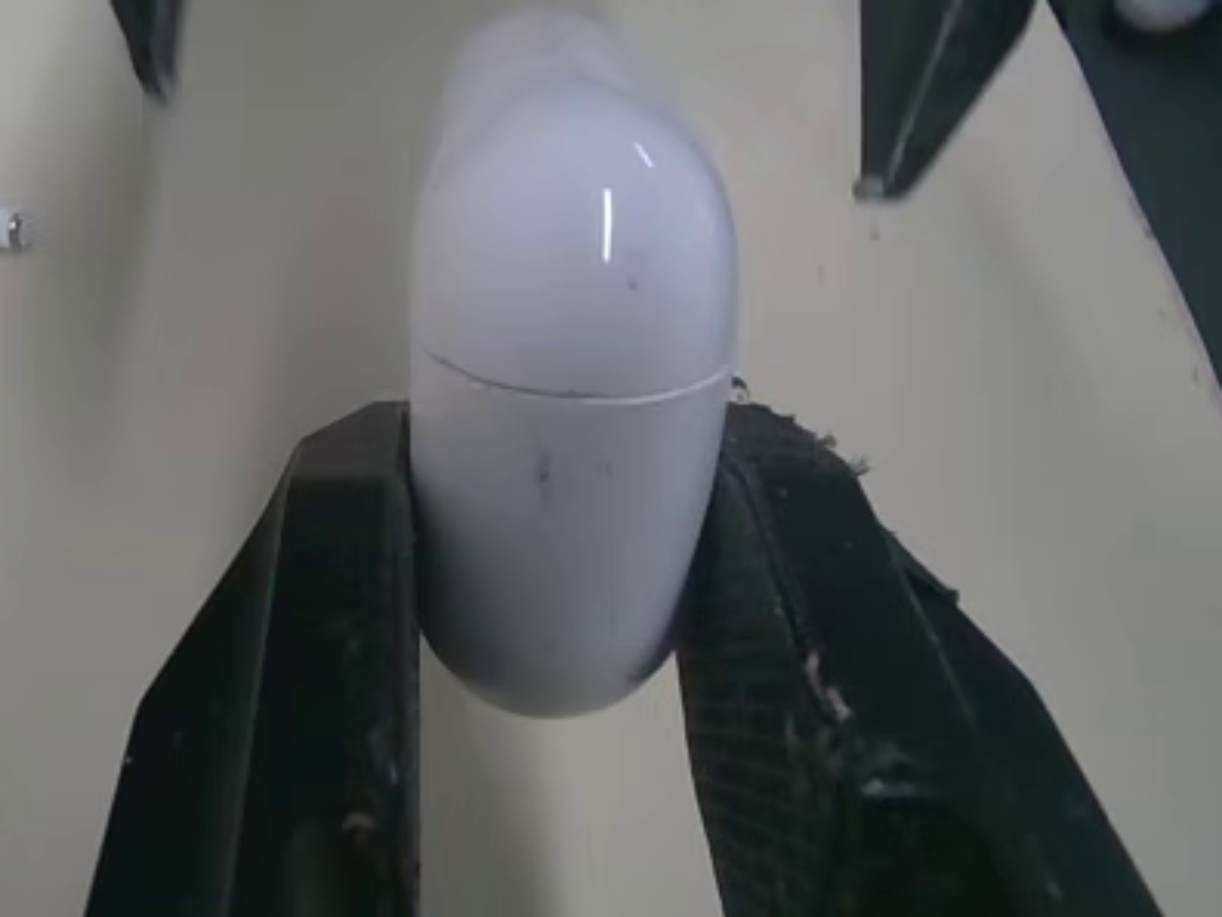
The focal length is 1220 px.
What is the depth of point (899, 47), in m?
0.10
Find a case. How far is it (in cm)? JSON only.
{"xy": [572, 375], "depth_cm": 6.8}
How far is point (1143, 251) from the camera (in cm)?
21.3
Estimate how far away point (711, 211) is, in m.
0.07
